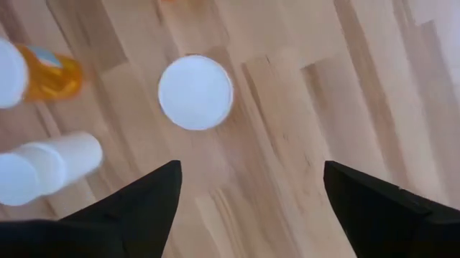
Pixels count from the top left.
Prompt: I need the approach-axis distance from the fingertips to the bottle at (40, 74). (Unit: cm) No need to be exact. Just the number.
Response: 6

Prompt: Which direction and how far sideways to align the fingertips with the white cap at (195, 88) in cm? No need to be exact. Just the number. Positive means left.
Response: 3

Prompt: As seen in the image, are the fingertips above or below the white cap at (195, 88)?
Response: below

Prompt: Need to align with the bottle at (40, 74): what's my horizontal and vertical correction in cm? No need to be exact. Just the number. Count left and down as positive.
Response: 14, -4

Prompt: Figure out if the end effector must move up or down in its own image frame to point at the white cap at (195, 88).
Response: up

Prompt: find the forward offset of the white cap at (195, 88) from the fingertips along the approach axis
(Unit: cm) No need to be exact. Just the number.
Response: 4

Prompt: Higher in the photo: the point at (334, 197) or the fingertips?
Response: the fingertips

